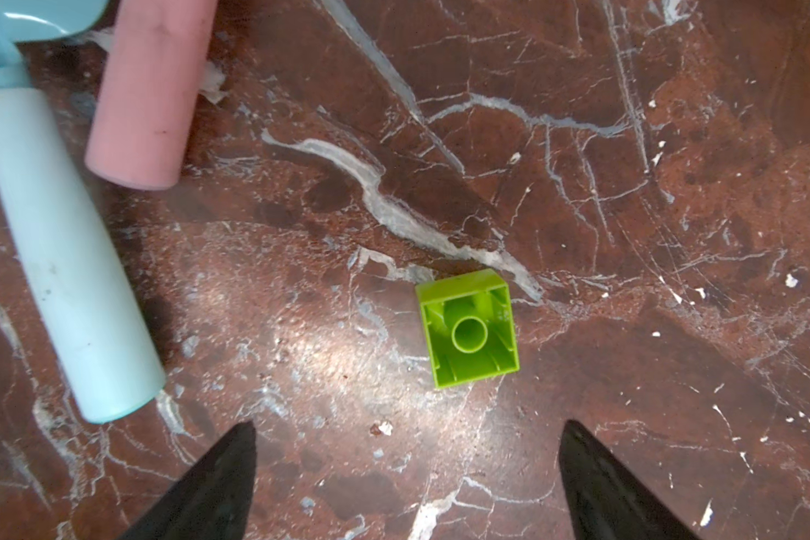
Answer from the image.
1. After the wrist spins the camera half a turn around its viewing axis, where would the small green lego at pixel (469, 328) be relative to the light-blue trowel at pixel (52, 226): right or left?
left
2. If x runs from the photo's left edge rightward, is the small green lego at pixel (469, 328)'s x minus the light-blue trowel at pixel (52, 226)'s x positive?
yes
